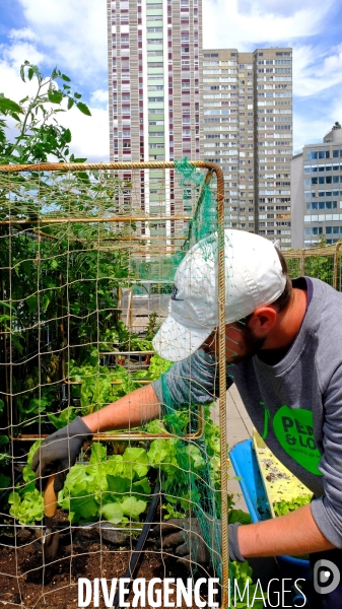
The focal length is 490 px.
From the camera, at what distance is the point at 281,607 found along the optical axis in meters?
2.11

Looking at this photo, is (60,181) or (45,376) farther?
(45,376)

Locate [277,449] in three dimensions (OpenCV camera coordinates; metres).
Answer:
(0.41, 0.56, 1.87)

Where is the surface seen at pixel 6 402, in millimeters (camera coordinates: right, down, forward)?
(-977, 582, 2896)

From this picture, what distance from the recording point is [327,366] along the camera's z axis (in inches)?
56.1

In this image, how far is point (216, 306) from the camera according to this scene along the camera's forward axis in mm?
1533

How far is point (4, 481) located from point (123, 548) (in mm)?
689

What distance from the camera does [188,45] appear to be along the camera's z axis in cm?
7412

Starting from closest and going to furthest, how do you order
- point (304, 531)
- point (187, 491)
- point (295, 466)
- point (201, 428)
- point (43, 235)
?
point (304, 531), point (295, 466), point (187, 491), point (201, 428), point (43, 235)

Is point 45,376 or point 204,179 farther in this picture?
point 45,376

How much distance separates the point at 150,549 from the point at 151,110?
8038cm

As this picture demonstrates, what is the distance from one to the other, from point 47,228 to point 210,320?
1827mm

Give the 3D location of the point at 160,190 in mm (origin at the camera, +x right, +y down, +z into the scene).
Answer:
(-46, -517, 2209)

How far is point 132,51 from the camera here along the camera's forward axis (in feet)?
249

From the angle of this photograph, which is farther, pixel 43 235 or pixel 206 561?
pixel 43 235

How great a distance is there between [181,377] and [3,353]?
148cm

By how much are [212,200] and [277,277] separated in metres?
0.35

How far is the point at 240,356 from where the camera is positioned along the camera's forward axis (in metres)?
1.63

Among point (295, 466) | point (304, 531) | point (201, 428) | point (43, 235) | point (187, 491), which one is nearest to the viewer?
point (304, 531)

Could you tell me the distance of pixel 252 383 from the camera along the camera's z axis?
74.1 inches

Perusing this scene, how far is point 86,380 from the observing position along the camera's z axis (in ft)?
12.3

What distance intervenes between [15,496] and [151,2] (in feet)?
285

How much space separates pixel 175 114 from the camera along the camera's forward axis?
75125 millimetres
